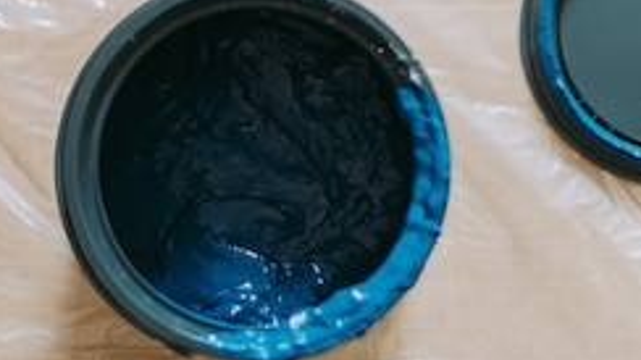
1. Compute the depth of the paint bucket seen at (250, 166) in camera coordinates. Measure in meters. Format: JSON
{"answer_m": 0.879}
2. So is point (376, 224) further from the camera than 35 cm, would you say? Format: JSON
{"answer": true}
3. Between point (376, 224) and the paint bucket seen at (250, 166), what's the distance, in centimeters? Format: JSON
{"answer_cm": 6.4}
